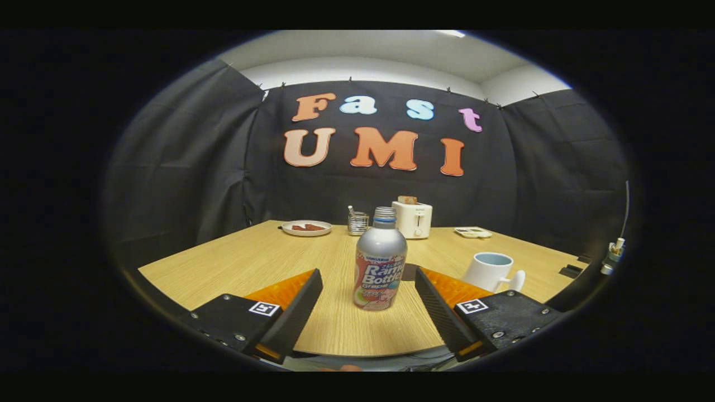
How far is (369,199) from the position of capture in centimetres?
82.5

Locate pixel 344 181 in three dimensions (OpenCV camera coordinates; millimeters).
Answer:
(-74, -140, 828)

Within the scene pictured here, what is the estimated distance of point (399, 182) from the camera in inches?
31.99

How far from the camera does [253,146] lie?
0.84 m

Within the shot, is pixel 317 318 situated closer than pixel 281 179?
Yes

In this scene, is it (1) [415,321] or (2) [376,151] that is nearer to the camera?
(1) [415,321]

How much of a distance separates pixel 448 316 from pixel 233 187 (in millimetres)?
1048

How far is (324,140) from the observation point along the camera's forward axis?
826mm

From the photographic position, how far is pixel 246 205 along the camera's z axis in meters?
0.85

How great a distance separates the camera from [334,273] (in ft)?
1.09

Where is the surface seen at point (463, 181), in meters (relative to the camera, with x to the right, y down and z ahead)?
(0.504, -0.154, 0.796)

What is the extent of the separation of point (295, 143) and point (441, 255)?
0.85m

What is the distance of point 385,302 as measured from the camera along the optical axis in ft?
0.66

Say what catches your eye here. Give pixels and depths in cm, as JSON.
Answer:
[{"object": "upright bottle", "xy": [380, 262], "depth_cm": 18.8}]

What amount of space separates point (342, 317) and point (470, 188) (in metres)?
0.88

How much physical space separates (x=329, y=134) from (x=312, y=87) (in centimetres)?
41.4

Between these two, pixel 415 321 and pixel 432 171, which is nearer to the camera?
pixel 415 321

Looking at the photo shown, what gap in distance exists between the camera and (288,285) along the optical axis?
11.1 cm
